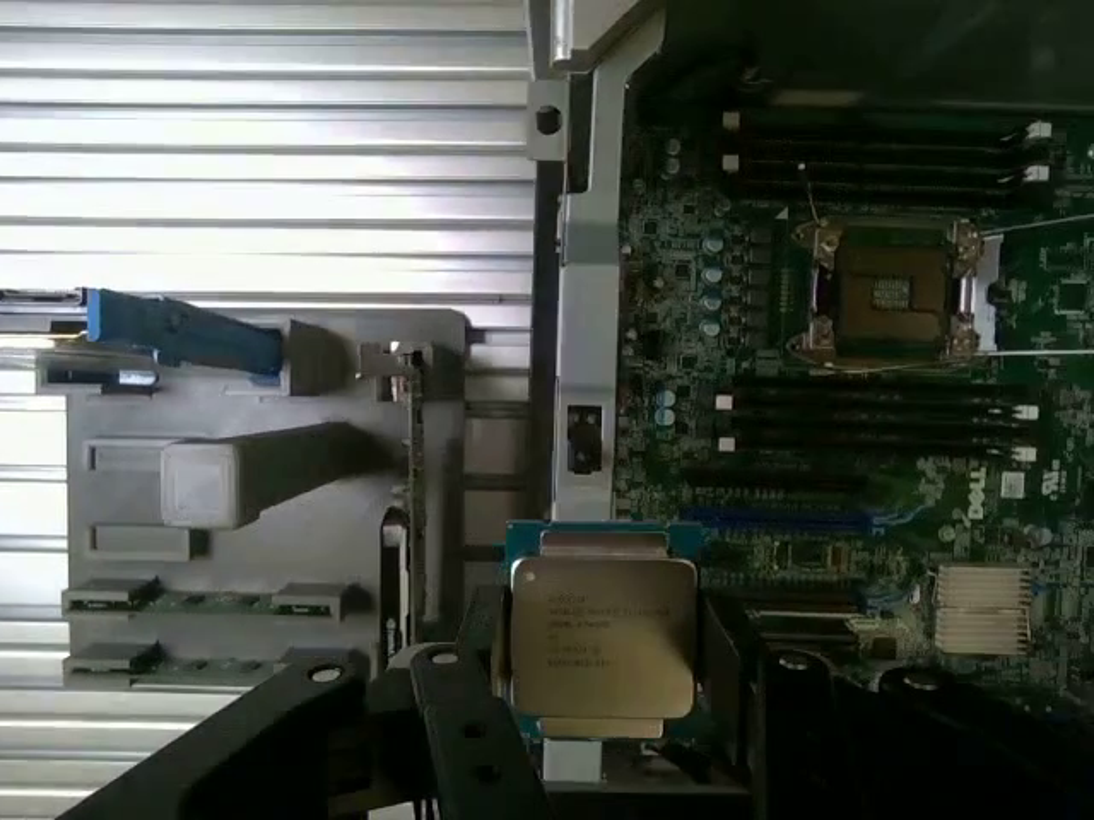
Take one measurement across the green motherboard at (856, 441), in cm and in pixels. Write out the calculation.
Physical size ≈ 27.8 cm
Edge pixels: (852, 666), (862, 123)
Size in pixels = sqrt((862 - 852)^2 + (666 - 123)^2) = 543 px
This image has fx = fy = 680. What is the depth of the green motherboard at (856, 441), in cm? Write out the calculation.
Depth = focal length * physical size / size in pixels = 680 * 27.8 / 543 = 34.8 cm
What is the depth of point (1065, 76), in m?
0.302
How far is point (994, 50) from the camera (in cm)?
28.2
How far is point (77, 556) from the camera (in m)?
0.364
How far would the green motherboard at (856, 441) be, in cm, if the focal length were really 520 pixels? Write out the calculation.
Depth = focal length * physical size / size in pixels = 520 * 27.8 / 543 = 26.6 cm
